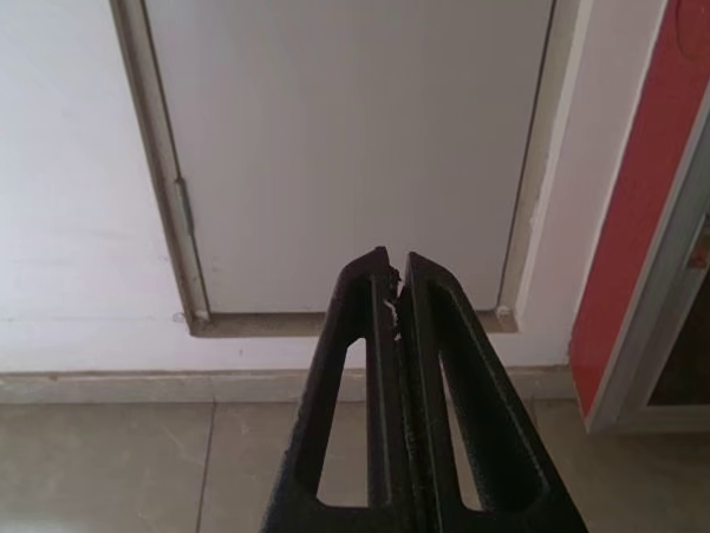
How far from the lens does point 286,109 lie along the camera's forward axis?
1.038 m

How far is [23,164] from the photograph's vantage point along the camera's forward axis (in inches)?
41.61

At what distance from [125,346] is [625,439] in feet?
2.938

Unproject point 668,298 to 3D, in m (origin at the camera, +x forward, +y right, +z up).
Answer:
(0.988, 0.398, -0.041)

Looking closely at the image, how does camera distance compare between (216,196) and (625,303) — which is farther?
(216,196)

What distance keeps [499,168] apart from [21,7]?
2.143 feet

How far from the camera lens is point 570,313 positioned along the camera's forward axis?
128.1cm

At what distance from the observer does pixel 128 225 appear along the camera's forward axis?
3.724ft

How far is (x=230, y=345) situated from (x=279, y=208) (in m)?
0.301

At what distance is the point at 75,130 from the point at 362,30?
40.1cm

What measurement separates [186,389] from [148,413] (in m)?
0.088

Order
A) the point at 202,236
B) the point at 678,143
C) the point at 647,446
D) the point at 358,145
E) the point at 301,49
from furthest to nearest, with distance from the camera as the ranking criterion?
the point at 647,446 → the point at 202,236 → the point at 358,145 → the point at 301,49 → the point at 678,143

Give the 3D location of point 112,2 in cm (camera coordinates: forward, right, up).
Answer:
(90.6, -28.4, 30.9)

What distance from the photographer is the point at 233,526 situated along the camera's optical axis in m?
1.248

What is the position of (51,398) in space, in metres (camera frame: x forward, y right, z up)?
(1.407, -0.568, -0.247)

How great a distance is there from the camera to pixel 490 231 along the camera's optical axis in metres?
1.193

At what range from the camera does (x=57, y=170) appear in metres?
1.064

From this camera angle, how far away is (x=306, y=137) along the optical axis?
3.505 ft

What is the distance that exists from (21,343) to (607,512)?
1.043 meters

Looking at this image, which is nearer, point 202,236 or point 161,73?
point 161,73

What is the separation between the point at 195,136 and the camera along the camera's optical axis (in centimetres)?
106.6

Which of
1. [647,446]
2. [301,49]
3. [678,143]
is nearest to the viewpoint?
[678,143]

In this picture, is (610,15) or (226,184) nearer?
(610,15)
